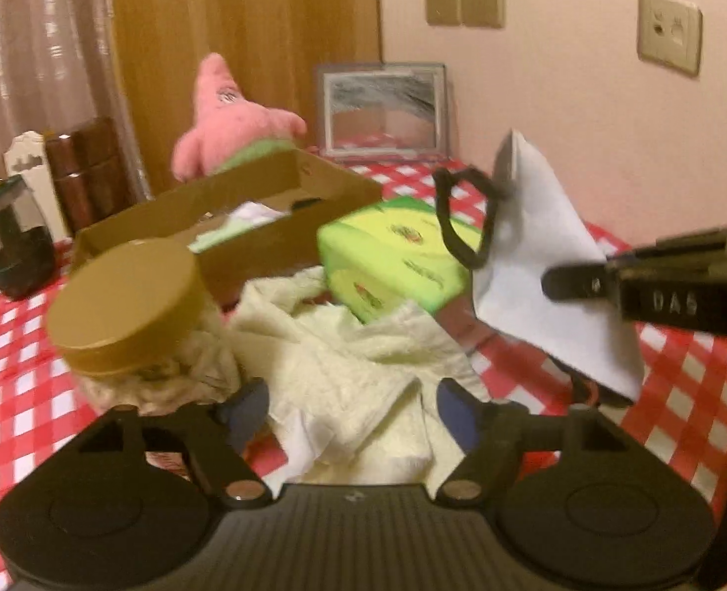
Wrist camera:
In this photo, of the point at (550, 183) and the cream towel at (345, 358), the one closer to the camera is the point at (550, 183).
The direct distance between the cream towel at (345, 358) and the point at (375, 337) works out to 0.023 m.
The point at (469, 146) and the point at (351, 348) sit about 0.487 m from each other.
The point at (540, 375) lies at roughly 0.258 m from the camera.
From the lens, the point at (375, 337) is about 0.227 m away.
